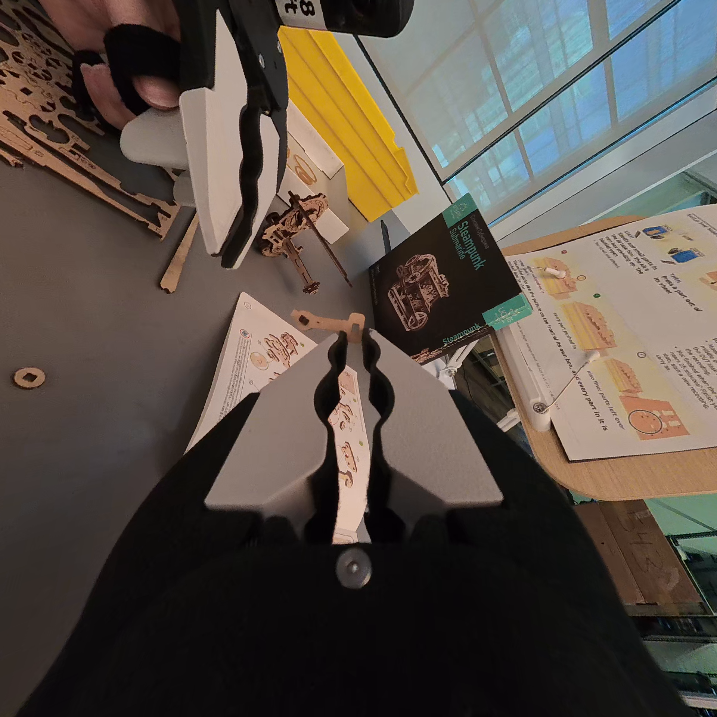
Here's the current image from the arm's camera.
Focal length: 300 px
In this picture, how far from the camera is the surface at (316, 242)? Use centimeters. Approximately 37.4 cm
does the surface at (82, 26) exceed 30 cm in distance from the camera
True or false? False
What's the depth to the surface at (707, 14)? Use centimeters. Approximately 208.7 cm
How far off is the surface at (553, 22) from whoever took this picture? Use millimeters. Approximately 2099 mm
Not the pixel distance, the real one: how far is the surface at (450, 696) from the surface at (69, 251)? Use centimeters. Approximately 22.2 cm
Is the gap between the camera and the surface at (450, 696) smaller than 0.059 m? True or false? True
